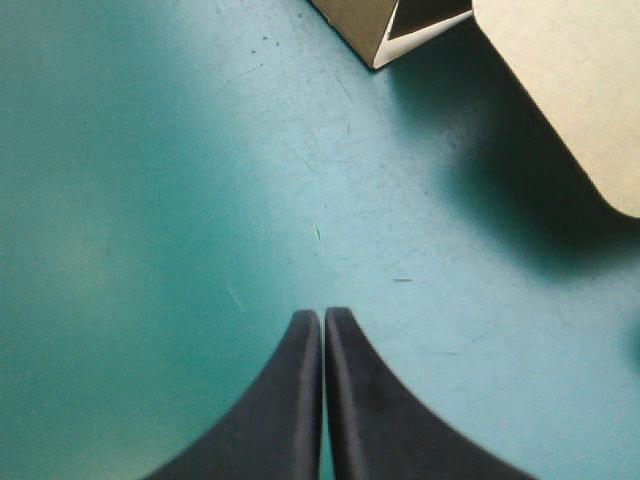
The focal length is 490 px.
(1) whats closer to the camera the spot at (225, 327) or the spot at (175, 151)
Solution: The spot at (225, 327) is in front.
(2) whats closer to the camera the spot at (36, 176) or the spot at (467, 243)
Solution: The spot at (467, 243) is in front.
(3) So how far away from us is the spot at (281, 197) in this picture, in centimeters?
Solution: 27.5 cm from the camera.
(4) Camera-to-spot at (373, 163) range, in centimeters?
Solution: Close to 27.8 cm.
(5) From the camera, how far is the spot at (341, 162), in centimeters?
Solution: Maybe 28.0 cm.
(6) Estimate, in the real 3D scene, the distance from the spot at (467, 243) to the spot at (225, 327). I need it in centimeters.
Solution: It comes to 13.0 cm.
